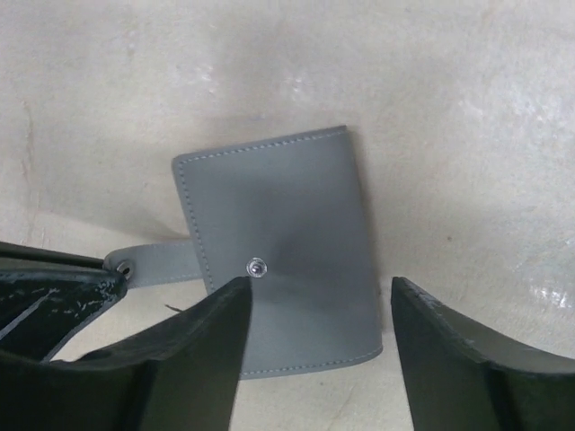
(1) How long is the grey cover near (270, 193), as best you can tell? I need it in inches.
Solution: 4.3 inches
(2) How wide is the grey cover near (270, 193) where the fingers would close on it? I need it in inches.
Solution: 3.1 inches
(3) What's the camera depth reading for the grey cover near (270, 193)? I need it in inches.
Solution: 6.6 inches
